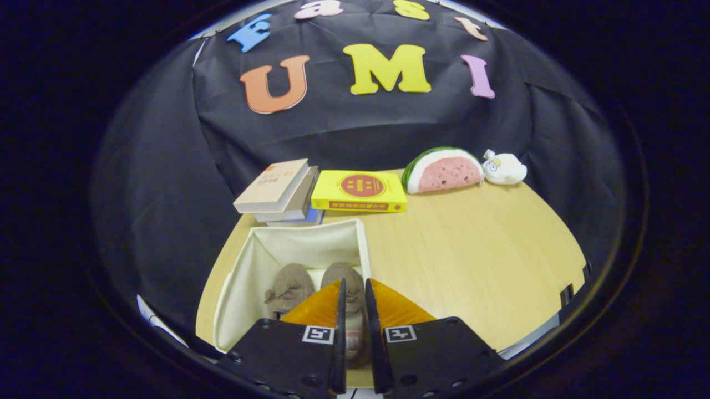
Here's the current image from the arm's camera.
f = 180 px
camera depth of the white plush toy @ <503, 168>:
49.3 cm
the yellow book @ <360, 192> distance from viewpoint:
49.8 cm
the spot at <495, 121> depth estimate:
65.3 cm
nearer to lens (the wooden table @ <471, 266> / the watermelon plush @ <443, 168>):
The wooden table
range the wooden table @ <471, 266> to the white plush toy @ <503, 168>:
46.2 cm
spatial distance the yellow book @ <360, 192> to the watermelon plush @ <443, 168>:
27.2 cm
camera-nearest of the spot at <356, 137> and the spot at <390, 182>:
The spot at <390, 182>
